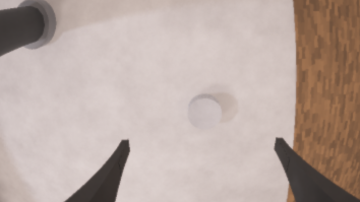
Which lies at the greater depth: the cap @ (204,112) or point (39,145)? point (39,145)
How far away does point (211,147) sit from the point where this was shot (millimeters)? ~451 mm
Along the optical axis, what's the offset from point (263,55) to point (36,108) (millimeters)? ~58 mm
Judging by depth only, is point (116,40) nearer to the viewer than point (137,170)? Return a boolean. true
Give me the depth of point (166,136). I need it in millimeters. ~445 mm
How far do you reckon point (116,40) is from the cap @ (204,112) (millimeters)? ~186 mm
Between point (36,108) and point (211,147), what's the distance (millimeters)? ~358 mm
